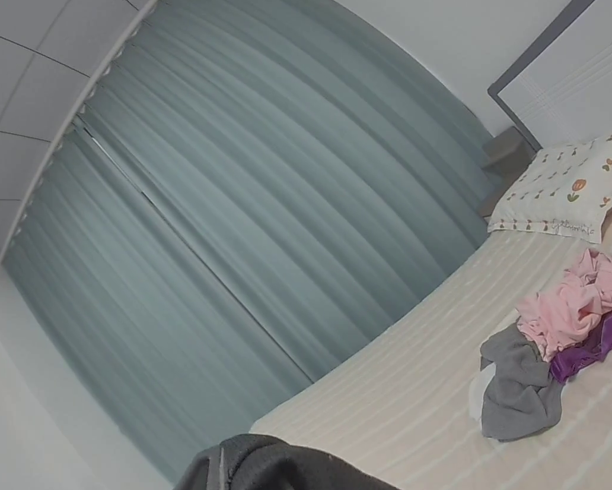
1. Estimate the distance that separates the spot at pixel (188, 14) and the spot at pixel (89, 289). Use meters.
2.12
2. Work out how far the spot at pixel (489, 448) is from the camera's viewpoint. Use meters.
0.46
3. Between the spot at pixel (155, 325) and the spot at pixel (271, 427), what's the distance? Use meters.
1.10
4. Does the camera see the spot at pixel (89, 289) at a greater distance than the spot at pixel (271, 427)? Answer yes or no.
Yes
